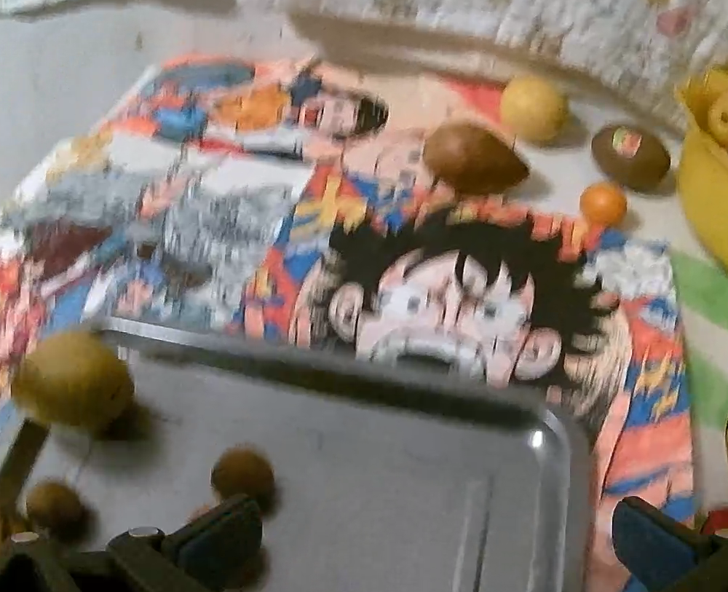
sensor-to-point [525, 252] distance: 34.6 cm
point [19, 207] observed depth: 37.5 cm
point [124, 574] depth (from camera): 7.3 cm
